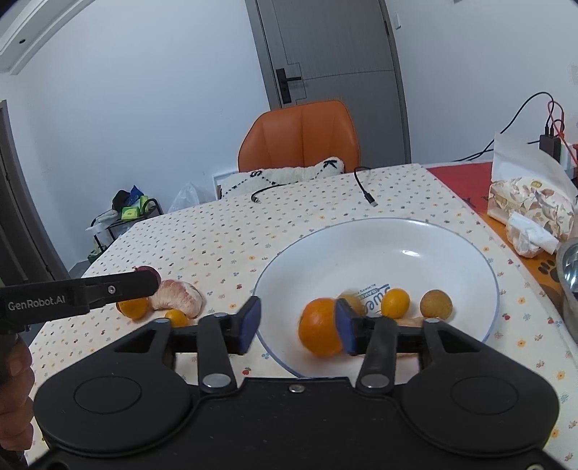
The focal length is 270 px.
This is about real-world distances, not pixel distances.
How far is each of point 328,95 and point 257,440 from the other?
178.7 cm

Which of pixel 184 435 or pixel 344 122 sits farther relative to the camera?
pixel 344 122

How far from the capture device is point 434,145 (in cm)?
131.0

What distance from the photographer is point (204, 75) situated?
1458mm

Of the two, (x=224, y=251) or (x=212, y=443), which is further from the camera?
(x=224, y=251)

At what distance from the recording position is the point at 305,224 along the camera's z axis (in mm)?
400

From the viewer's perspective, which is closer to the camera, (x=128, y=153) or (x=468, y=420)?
(x=468, y=420)

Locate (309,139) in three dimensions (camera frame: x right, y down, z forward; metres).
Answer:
(0.044, -0.361, 0.941)

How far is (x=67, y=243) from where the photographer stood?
204.5 cm

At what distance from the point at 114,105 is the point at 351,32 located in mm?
1742

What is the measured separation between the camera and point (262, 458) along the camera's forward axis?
3.5 cm

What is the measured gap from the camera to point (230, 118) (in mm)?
1616

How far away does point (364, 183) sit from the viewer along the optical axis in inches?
19.84

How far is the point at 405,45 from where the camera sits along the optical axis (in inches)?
47.95

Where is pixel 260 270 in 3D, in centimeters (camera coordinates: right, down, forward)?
(-4.5, 3.9, 32.6)

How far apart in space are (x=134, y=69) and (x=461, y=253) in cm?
213.3

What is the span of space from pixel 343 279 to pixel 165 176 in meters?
1.89
